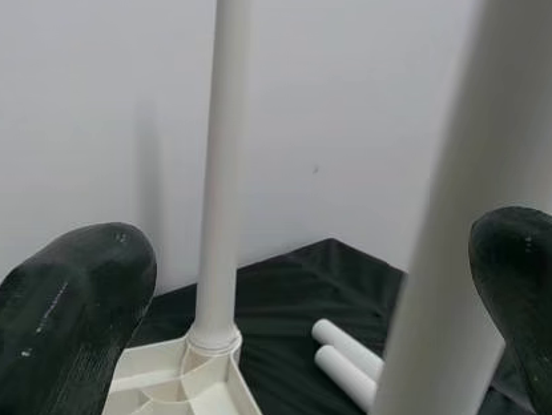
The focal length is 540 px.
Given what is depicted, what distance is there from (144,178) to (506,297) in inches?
19.95

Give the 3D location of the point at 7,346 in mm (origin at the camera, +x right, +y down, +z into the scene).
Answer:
(-30, 16, 60)

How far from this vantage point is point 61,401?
6.4cm

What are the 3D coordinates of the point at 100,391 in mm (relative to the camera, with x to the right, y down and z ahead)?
(-25, 27, 77)

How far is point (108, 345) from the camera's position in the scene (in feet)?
0.26

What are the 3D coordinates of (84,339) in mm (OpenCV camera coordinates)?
(-25, 17, 70)

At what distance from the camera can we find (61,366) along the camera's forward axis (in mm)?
64

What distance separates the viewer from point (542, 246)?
82 millimetres

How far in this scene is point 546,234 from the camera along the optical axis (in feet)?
0.27

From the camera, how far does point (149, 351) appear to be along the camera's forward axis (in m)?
0.47

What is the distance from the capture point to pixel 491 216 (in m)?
0.10

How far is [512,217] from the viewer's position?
94mm

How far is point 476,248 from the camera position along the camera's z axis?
10.1 cm

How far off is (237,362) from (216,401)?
0.05 metres
